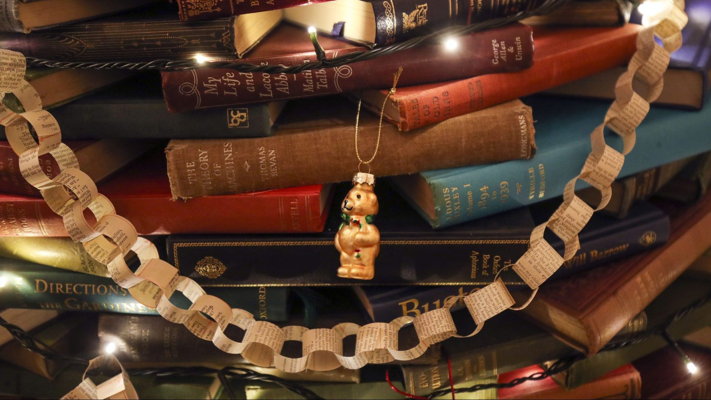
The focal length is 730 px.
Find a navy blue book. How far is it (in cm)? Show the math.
Pixel: (591, 255)
Endpoints: (367, 310), (667, 218)
Size in pixels = √((667 − 367)² + (310 − 218)²) = 314 px
Actual size ≈ 20.4 cm
Distance = focal length × actual size / size in pixels = 730 × 20.4 / 314 = 47.4 cm
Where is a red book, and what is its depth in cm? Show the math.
Pixel: (348, 75)
Endpoints: (163, 89), (530, 46)
Size in pixels = √((530 − 163)² + (89 − 46)²) = 370 px
Actual size ≈ 21.1 cm
Distance = focal length × actual size / size in pixels = 730 × 21.1 / 370 = 41.6 cm
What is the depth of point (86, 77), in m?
0.431
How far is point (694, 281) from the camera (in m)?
0.529
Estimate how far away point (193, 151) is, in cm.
41.3
